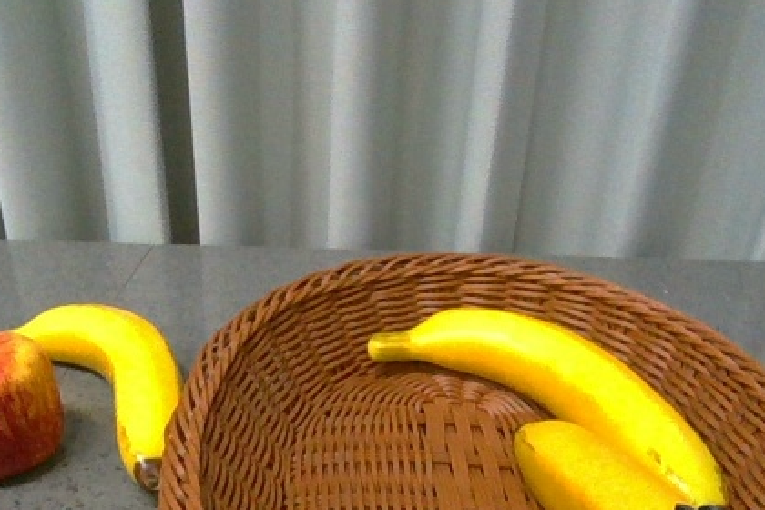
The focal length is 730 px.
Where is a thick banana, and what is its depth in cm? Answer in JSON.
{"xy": [534, 356], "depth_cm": 37.7}
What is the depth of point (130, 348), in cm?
39.6
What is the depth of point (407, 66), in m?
0.594
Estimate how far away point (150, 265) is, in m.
0.599
